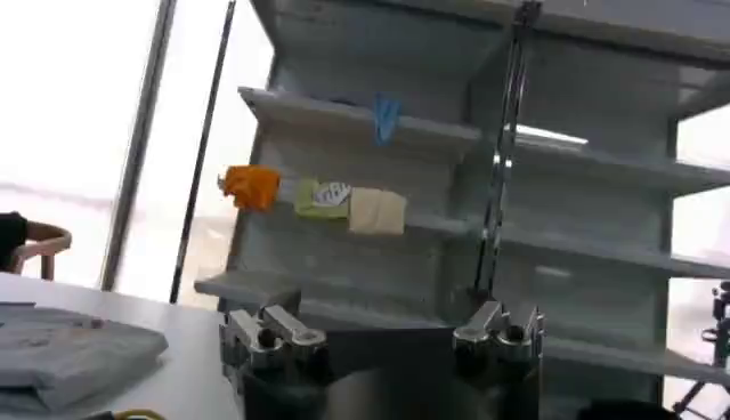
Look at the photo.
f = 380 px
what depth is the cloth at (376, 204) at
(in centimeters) About 130.9 cm.
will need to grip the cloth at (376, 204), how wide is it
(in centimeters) About 18.4 cm.
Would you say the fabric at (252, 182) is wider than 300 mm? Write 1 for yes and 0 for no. 0
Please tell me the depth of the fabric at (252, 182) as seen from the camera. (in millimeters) About 1294 mm.
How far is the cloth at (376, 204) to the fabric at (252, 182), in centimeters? About 43.4 cm.
